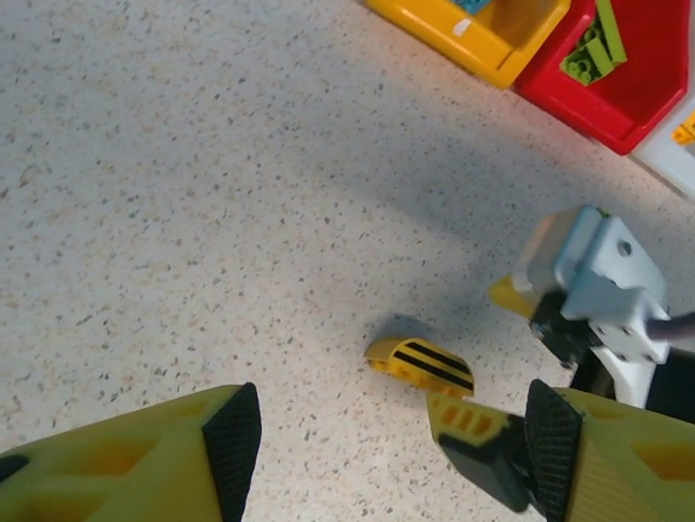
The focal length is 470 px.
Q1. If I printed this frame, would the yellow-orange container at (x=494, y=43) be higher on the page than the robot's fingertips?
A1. yes

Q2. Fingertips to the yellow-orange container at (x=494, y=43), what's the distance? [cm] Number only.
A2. 29.5

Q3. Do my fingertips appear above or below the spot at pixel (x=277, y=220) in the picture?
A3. below

